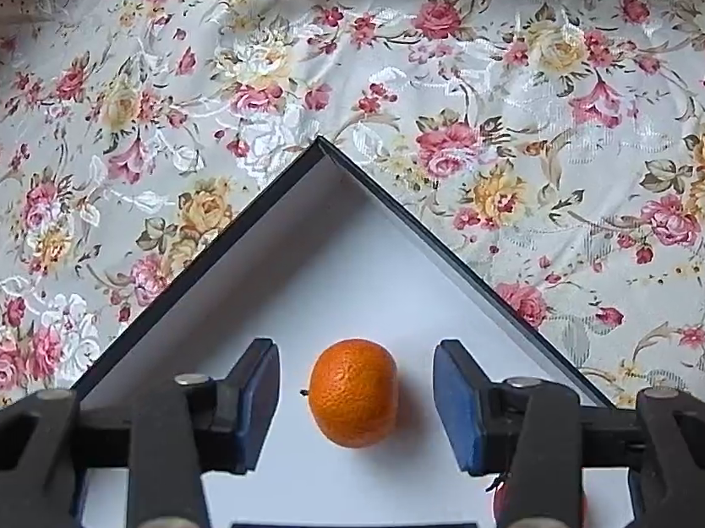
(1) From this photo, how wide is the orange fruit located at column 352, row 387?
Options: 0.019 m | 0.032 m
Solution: 0.032 m
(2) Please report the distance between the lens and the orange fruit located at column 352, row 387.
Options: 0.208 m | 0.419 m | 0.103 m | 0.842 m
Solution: 0.208 m
